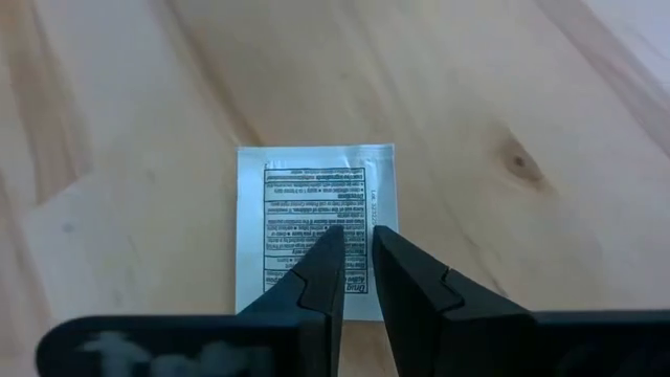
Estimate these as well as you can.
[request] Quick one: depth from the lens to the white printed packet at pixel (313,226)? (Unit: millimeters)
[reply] Close to 113 mm.
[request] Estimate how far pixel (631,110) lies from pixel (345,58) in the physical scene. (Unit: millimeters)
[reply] Approximately 92 mm.
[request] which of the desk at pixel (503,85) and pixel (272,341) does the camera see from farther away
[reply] It would be the desk at pixel (503,85).
